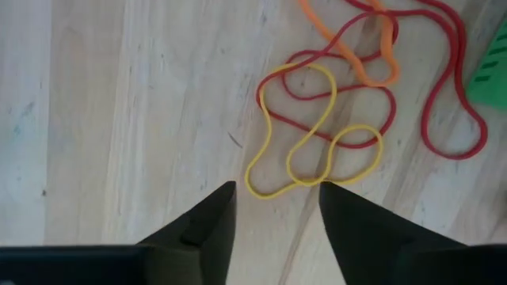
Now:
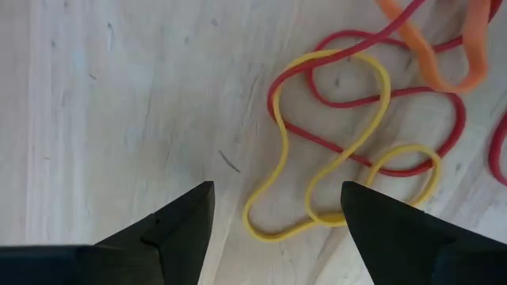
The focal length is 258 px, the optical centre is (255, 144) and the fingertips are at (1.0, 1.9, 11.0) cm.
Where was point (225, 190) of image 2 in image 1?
[233, 160]
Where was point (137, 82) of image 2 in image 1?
[176, 90]
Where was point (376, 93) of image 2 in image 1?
[329, 90]
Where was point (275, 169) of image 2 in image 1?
[263, 144]
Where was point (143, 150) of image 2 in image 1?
[180, 134]
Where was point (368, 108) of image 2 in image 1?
[325, 99]
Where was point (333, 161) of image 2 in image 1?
[303, 137]
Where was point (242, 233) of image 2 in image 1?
[246, 194]
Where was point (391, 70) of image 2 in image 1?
[337, 74]
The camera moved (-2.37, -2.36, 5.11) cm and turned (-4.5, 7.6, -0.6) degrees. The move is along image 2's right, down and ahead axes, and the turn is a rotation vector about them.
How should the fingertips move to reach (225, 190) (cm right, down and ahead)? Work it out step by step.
In image 1: (233, 160)
Lens distortion: small
Without the rotation = (233, 160) rotated by (4.5, -7.6, 0.6) degrees = (198, 139)
Parallax in y = 139 - 190 = -51 px
Pixels from centre = 139 - 144 = -5 px
Depth = (focal length * move down - pixels from centre * move ahead) / parallax = (258 * (-2.36) - (-5) * 5.11) / (-51) = (-608.88 - (-25.55)) / (-51) = -583.33 / (-51) = 11.4 cm
Right of the camera = (x - centre x) * depth / focal length = (225 - 255) * 11.4 / 258 = -1.3 cm
Down from the camera = (y - centre y) * depth / focal length = (190 - 144) * 11.4 / 258 = 2.0 cm
From the fingertips = (right, down, depth) - fingertips = (-1.3, 2.0, 11.4) - (1.0, 1.9, 11.0) = (-2.3, 0.1, 0.4) cm
Between the fingers? maybe
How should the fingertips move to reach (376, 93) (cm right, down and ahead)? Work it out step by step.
In image 1: (329, 90)
Lens distortion: small
Without the rotation = (329, 90) rotated by (4.5, -7.6, 0.6) degrees = (295, 71)
Parallax in x = 295 - 376 = -81 px
Pixels from centre = 295 - 255 = 40 px
Depth = (focal length * move right - pixels from centre * move ahead) / parallax = (258 * (-2.37) - 40 * 5.11) / (-81) = (-611.46 - 204.4) / (-81) = -815.86 / (-81) = 10.1 cm
Right of the camera = (x - centre x) * depth / focal length = (376 - 255) * 10.1 / 258 = 4.7 cm
Down from the camera = (y - centre y) * depth / focal length = (93 - 144) * 10.1 / 258 = -2.0 cm
From the fingertips = (right, down, depth) - fingertips = (4.7, -2.0, 10.1) - (1.0, 1.9, 11.0) = (3.7, -3.9, -0.9) cm
Between the fingers? no
